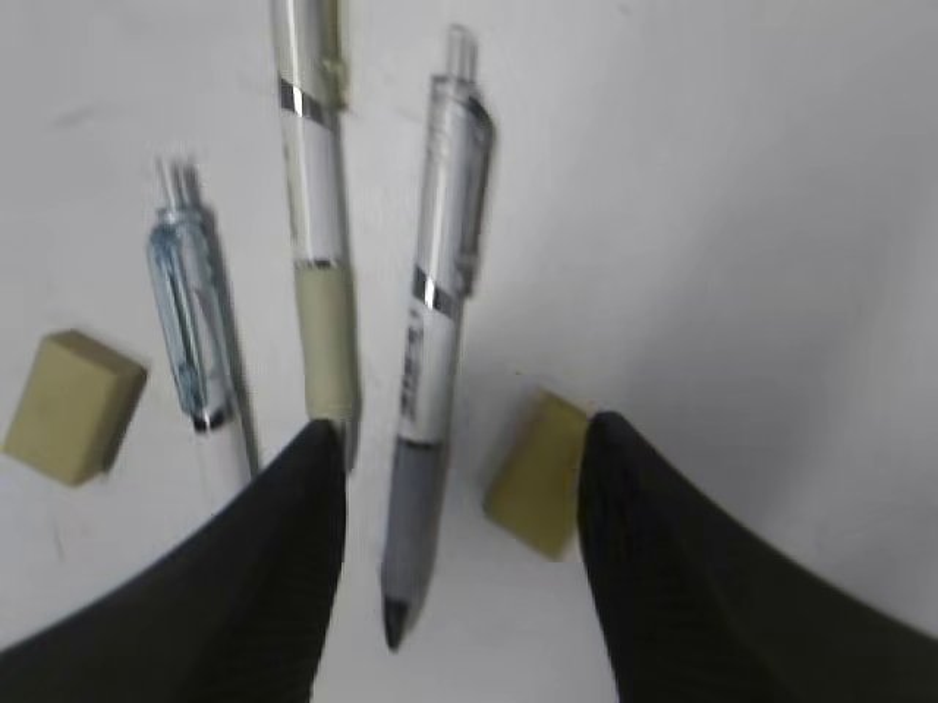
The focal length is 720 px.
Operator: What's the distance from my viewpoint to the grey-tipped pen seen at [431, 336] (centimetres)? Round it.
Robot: 17 centimetres
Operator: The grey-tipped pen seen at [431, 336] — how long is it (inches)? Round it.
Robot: 6 inches
